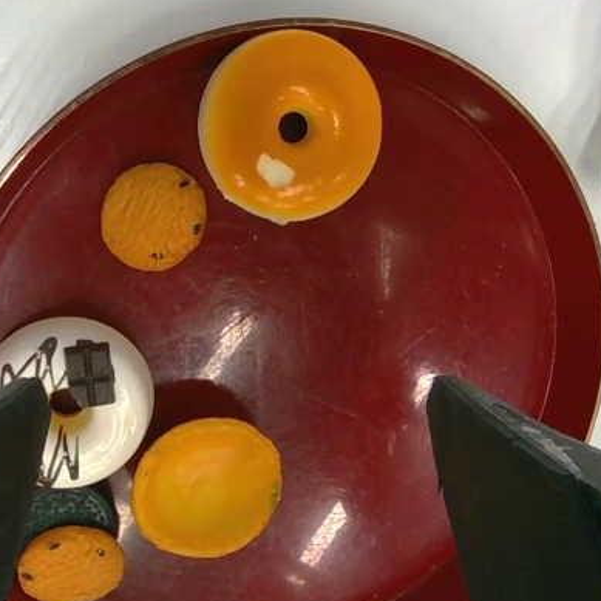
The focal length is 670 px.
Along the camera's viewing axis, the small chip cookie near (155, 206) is 26 cm out.
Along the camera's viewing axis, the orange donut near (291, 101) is 24 cm out.
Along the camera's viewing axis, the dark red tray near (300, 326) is 30 cm out.
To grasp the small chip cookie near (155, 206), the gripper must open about 4 cm.
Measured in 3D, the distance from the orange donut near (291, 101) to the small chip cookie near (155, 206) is 7 cm.
